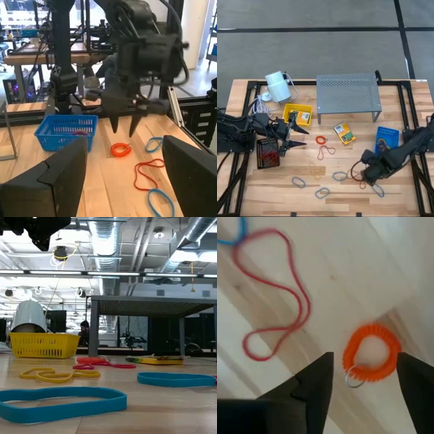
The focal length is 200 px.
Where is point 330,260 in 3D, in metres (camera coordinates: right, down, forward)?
(0.005, -0.054, 0.162)

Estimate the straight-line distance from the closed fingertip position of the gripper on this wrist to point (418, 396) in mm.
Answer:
36

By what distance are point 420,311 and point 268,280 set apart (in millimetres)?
134

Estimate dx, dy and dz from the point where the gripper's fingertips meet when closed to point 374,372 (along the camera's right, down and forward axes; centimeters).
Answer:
(2.1, 2.4, 6.7)

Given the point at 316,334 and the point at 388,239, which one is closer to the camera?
the point at 388,239

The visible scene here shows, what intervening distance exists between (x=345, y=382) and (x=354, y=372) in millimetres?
16

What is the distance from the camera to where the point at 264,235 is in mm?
164

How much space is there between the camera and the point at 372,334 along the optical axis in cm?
17.0

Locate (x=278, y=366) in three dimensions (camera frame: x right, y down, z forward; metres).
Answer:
(-0.044, 0.038, 0.189)

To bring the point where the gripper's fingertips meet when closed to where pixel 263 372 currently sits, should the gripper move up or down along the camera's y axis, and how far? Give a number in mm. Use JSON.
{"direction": "down", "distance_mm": 26}

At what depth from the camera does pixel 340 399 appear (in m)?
0.190

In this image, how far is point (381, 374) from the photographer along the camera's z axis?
0.172 m

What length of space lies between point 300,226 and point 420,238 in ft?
0.319

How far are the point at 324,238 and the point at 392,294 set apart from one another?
7.2 centimetres

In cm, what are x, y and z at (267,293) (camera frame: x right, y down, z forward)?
(-4.9, -2.7, 17.5)

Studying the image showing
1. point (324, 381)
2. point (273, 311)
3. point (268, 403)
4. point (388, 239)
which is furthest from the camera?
point (273, 311)

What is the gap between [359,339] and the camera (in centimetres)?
17.1

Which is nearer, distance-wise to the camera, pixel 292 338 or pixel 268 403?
pixel 268 403

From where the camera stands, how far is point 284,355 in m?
0.186

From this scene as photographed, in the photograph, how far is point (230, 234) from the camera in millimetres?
167

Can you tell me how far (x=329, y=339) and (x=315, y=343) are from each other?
0.54 inches

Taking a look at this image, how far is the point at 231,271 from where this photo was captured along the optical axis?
17.4 cm

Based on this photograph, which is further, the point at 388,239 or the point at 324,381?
the point at 388,239

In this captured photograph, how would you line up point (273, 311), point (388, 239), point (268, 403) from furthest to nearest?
point (273, 311) → point (388, 239) → point (268, 403)

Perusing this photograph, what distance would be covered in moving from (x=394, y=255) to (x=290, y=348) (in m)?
0.122

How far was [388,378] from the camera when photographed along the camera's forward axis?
180 millimetres

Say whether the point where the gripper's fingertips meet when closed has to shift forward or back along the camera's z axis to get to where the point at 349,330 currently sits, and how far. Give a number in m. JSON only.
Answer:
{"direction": "forward", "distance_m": 0.067}
